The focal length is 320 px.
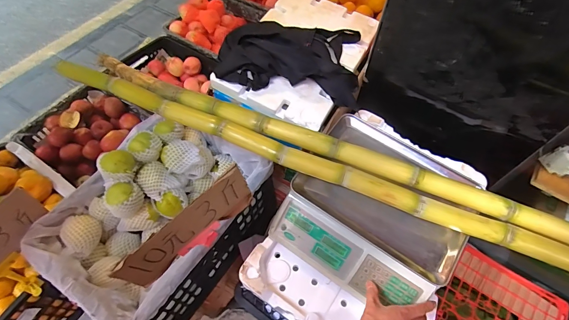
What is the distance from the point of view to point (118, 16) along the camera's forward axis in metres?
2.35

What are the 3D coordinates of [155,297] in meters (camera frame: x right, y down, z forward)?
(-0.258, 0.273, 0.646)

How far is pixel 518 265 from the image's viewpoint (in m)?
1.26

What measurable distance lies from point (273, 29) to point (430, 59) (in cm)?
37.1

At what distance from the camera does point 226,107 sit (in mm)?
723

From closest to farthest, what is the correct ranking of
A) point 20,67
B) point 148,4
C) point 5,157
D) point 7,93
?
point 5,157, point 7,93, point 20,67, point 148,4

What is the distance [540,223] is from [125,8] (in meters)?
2.80

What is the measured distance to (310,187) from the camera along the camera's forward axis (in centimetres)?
67.1

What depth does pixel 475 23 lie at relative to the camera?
1.976ft

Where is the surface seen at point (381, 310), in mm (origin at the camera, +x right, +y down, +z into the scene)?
(167, 260, 561)

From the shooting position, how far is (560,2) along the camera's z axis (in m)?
0.51

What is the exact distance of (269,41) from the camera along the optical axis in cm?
76.2

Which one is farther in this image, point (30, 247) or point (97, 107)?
point (97, 107)

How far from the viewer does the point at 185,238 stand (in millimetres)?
558

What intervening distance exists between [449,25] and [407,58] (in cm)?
12.2

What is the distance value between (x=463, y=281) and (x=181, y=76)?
1.20 m

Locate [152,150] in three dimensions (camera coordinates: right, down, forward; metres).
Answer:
(-0.332, -0.023, 0.809)

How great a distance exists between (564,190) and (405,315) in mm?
631

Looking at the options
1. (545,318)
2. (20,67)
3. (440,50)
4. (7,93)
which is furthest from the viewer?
(20,67)

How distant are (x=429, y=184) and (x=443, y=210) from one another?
51mm

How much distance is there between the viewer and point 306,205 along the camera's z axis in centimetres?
67.4

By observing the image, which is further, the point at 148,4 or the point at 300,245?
the point at 148,4

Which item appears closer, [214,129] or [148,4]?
[214,129]
